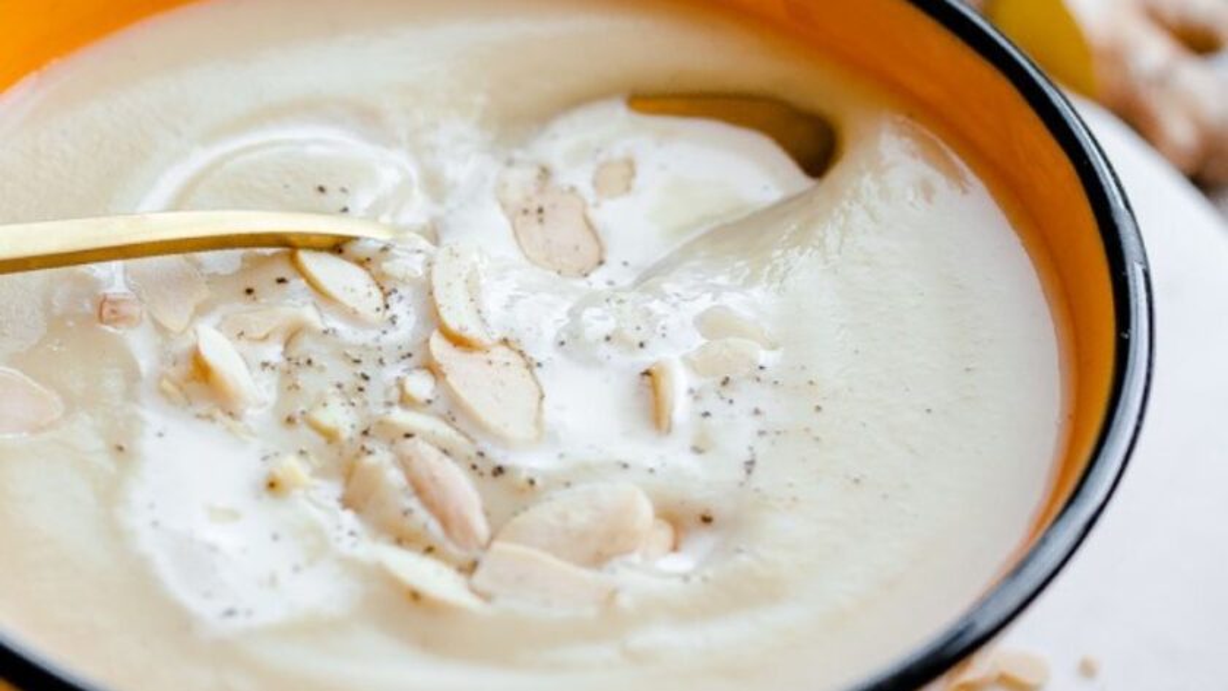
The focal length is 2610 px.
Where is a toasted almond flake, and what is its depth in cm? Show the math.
Location: (585, 523)
Opposite edges: (499, 533), (651, 516)
Size in the image = √((651 - 499)² + (533 - 516)²) = 153 px
Physical size ≈ 1.9 cm
Depth = focal length × physical size / size in the image = 2610 × 1.9 / 153 = 32.4 cm
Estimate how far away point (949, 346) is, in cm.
35.0
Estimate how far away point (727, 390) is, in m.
0.34
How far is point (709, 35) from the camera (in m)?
0.41
